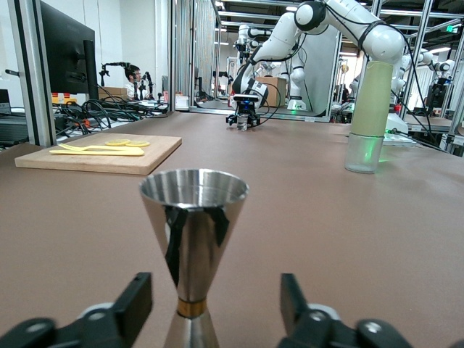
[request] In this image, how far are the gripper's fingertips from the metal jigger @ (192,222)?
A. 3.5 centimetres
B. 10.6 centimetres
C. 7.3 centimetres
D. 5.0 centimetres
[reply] C
